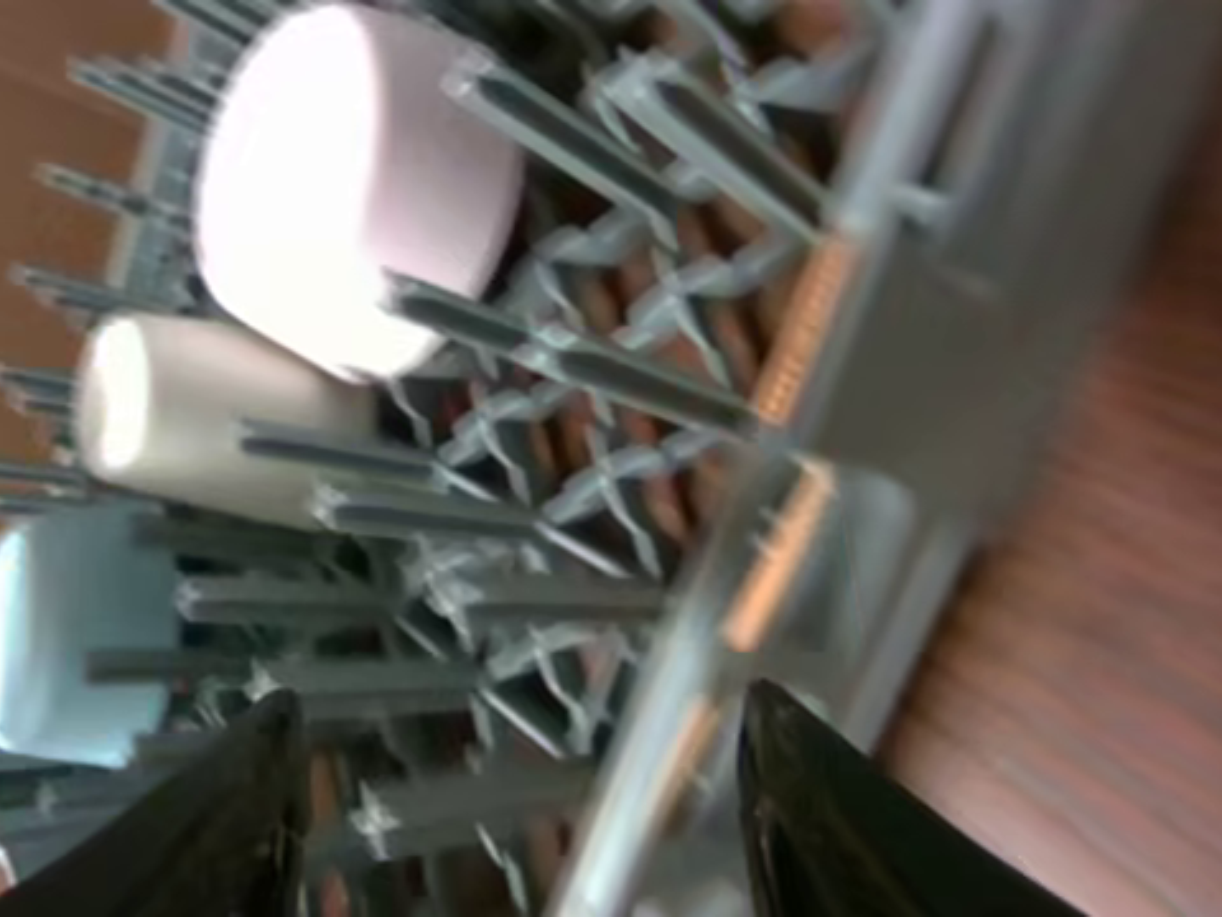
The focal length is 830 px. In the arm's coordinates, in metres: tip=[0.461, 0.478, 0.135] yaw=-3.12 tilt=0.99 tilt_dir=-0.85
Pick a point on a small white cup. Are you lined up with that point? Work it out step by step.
Small white cup: pixel (357, 177)
Going straight down, the gripper lands at: (671, 744)
Offset right in the picture ≈ -0.087 m
Offset up in the picture ≈ 0.134 m
Picture right, in the arm's axes = (cos(yaw), sin(yaw)) = (cos(-3.12), sin(-3.12)) = (-1.000, -0.022)
Picture up, in the arm's axes = (-sin(yaw), cos(yaw)) = (0.022, -1.000)
Move = offset right · picture right + offset up · picture up = -0.087 · (-1.000, -0.022) + 0.134 · (0.022, -1.000) = (0.090, -0.132) m
Target = tip + move = (0.461, 0.478) + (0.090, -0.132) = (0.551, 0.346) m
Distance to move = √(0.090² + (-0.132)²) = 0.160 m
Lined up (within 0.02 m)? 0.160 ≥ 0.02, so no
